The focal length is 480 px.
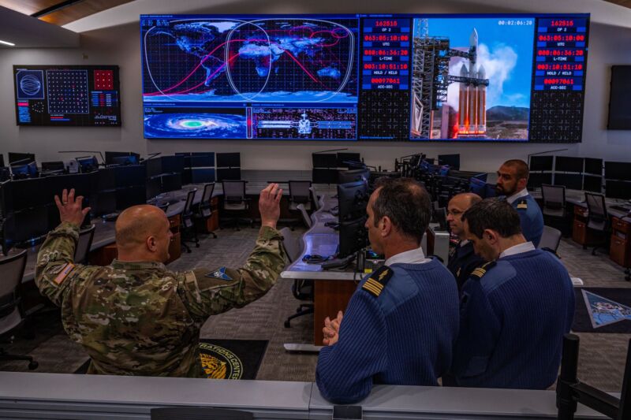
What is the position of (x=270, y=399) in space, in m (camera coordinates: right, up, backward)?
(-0.09, -0.40, -1.02)

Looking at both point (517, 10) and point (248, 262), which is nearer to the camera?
point (248, 262)

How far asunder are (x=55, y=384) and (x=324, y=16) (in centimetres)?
866

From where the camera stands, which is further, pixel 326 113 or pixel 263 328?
pixel 326 113

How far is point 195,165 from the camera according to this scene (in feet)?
29.1

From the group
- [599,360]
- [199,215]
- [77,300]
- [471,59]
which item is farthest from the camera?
[471,59]

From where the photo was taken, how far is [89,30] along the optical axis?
9570 millimetres

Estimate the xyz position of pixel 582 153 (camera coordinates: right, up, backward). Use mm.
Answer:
(5083, 1081, -9141)

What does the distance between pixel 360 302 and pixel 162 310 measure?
2.26 ft

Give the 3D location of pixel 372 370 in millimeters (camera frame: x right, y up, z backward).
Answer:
(137, -386, -1152)

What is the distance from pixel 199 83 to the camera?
9125 millimetres

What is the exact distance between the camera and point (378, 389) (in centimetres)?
112

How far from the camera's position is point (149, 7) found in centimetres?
941

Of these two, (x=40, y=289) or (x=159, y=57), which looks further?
(x=159, y=57)

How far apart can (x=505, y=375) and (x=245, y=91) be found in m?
8.19

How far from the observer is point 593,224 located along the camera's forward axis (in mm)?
6836

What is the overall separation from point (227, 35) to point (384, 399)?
8915mm

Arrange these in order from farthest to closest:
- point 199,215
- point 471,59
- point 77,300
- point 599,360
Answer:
point 471,59, point 199,215, point 599,360, point 77,300

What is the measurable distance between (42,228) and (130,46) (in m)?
6.38

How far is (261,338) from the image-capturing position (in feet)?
13.4

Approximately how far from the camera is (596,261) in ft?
21.8

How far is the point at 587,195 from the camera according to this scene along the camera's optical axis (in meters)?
6.75

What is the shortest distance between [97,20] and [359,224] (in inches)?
345
